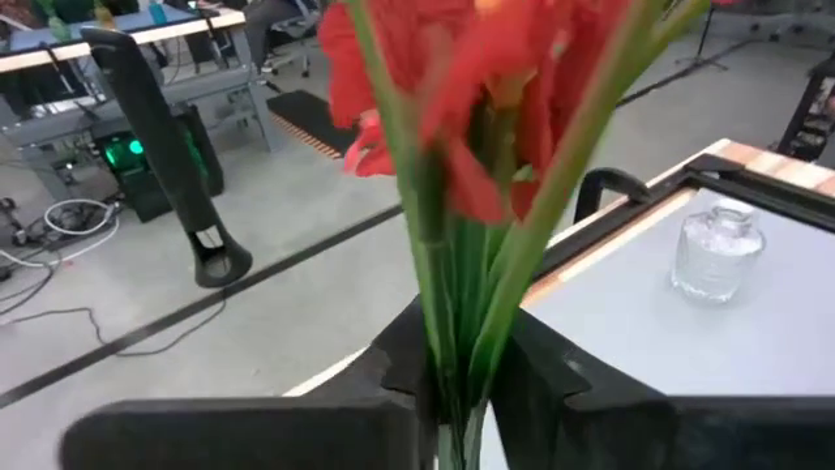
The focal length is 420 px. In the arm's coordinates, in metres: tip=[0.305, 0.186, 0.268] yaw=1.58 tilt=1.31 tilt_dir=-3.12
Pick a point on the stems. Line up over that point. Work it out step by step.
Stems: at (455, 313)
Spot straight below the gripper: (460, 312)
Offset right in the image: about -0.002 m
Offset up in the image: about -0.022 m
Image right, in the arm's axes = (cos(yaw), sin(yaw)) = (cos(1.58), sin(1.58)) = (-0.009, 1.000)
Image up, in the arm's axes = (-sin(yaw), cos(yaw)) = (-1.000, -0.009)
Move = offset right * image right + offset up * image up = -0.002 * (-0.009, 1.000) + (-0.022) * (-1.000, -0.009) = (0.022, -0.002) m
Target = tip + move = (0.305, 0.186) + (0.022, -0.002) = (0.327, 0.184) m
Length of the move = sqrt(0.022^2 + (-0.002)^2) = 0.022 m
Lined up before moving (within 0.02 m)? 0.022 >= 0.02, so no
